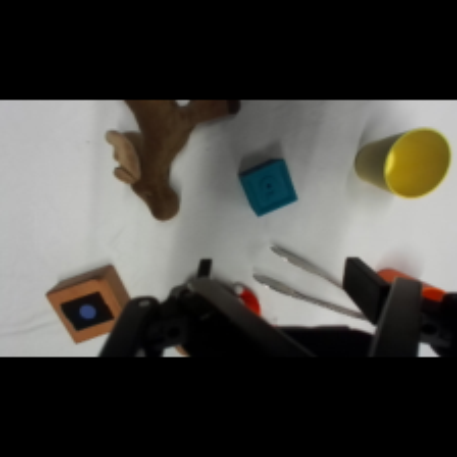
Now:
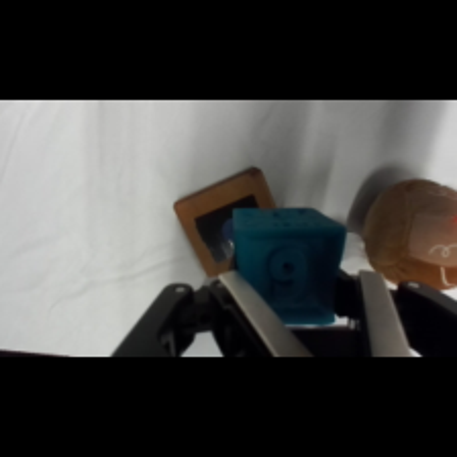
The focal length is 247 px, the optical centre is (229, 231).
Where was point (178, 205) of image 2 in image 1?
[48, 294]
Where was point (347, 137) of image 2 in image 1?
[173, 250]
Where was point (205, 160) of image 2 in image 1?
[76, 258]
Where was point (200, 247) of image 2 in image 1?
[66, 321]
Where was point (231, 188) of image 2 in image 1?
[84, 287]
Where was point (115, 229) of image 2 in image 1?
[11, 299]
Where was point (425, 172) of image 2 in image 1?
[225, 274]
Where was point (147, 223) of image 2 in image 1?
[36, 296]
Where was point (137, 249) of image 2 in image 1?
[28, 313]
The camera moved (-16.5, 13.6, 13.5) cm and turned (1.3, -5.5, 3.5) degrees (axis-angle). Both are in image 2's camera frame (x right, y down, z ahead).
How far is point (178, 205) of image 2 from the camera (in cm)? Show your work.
In image 1: (48, 294)
Lens distortion: small
With the camera's turn undone = (48, 294) rotated by (-1.3, 5.5, -3.5) degrees = (85, 306)
Disparity in y = 306 - 205 = 101 px
Pixels from centre = 306 - 231 = 75 px
Depth = (focal length × move down - pixels from centre × move ahead) / disparity = (247 × 13.6 - 75 × 13.5) / 101 = (3359.2 - 1012.5) / 101 = 2346.7 / 101 = 23.2 cm
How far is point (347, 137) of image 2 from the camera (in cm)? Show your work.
In image 1: (173, 250)
Lens distortion: small
With the camera's turn undone = (173, 250) rotated by (-1.3, 5.5, -3.5) degrees = (199, 258)
Disparity in x = 199 - 347 = -148 px
Pixels from centre = 199 - 229 = -30 px
Depth = (focal length × move right - pixels from centre × move ahead) / disparity = (247 × (-16.5) - (-30) × 13.5) / (-148) = (-4075.5 - (-405)) / (-148) = -3670.5 / (-148) = 24.8 cm
